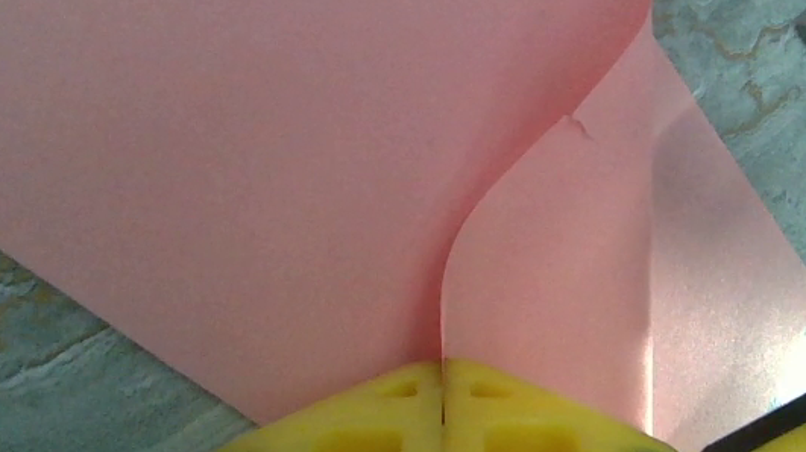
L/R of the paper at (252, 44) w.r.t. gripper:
Left.
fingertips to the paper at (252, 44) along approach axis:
1.2 cm.
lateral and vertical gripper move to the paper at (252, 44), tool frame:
Left 2.6 cm; up 5.2 cm.
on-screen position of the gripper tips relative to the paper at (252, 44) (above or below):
Below.
